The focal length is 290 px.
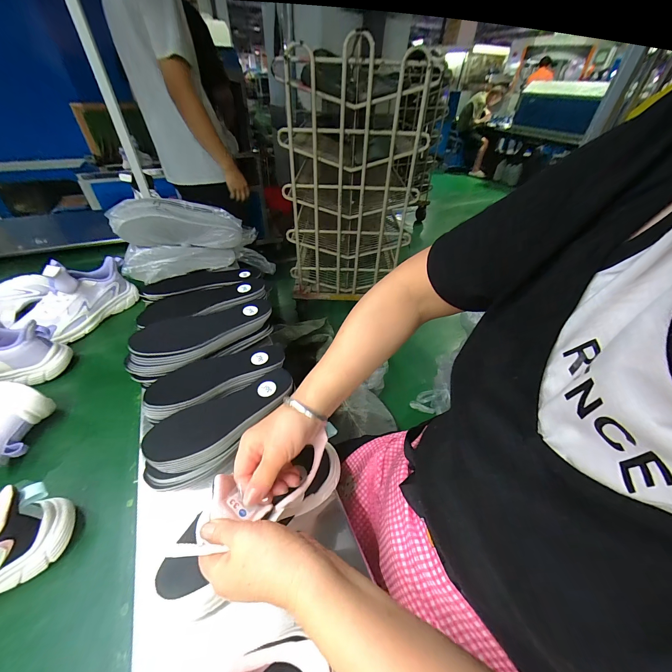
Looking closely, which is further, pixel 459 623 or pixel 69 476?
pixel 69 476

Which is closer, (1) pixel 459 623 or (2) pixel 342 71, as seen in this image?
(1) pixel 459 623

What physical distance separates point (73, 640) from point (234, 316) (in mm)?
437

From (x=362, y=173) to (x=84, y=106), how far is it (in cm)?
174.3

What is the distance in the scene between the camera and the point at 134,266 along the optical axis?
27.89 inches

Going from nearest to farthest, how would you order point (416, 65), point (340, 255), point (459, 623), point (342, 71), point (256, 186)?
1. point (459, 623)
2. point (342, 71)
3. point (416, 65)
4. point (340, 255)
5. point (256, 186)

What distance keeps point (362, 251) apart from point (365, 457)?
1323mm

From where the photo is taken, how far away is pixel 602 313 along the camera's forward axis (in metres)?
0.158

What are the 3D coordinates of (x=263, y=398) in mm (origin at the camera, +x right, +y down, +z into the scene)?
(-107, 93, 426)

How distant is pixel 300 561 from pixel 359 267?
158.6 centimetres

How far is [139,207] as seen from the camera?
0.657 m

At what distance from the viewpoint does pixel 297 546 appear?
0.722 ft

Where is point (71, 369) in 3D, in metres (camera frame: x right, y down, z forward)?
(-0.527, 0.066, 0.574)

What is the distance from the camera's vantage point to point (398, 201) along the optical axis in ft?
4.865

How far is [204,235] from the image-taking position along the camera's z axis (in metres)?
0.732

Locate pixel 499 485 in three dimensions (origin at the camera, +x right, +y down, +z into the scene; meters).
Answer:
(0.106, 0.096, 0.187)

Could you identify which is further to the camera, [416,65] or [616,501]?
[416,65]

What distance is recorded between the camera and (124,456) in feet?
1.424

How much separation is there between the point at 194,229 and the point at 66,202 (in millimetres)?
2100

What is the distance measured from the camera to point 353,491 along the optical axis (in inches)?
17.77

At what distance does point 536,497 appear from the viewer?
0.535 feet

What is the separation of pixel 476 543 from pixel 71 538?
46.6 centimetres

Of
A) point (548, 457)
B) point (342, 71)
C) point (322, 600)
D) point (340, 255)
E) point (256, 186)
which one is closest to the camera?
point (548, 457)
